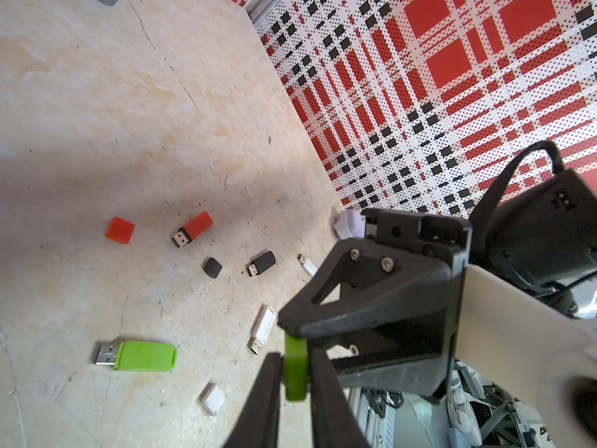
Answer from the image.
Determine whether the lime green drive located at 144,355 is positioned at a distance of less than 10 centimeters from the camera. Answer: no
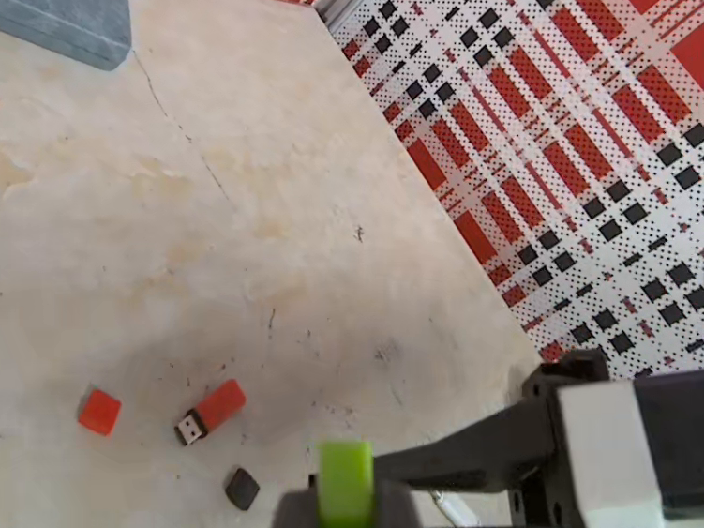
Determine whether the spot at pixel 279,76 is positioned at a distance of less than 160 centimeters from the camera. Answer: yes
